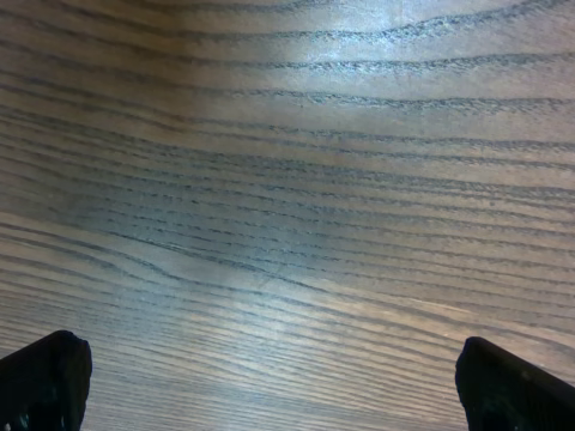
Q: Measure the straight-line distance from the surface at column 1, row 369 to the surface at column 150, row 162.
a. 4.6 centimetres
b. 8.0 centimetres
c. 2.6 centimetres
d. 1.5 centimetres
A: b. 8.0 centimetres
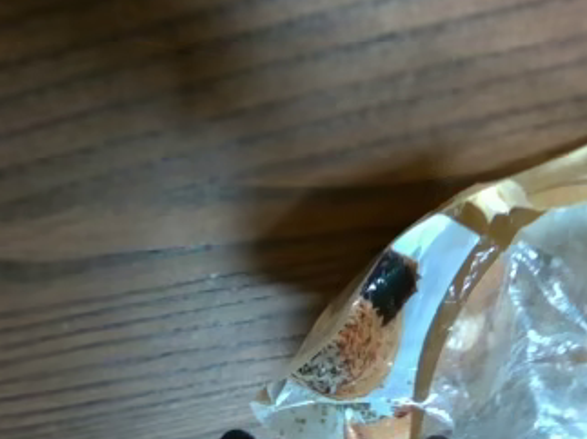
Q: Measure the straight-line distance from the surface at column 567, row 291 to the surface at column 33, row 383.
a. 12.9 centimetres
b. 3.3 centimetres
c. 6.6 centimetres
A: a. 12.9 centimetres
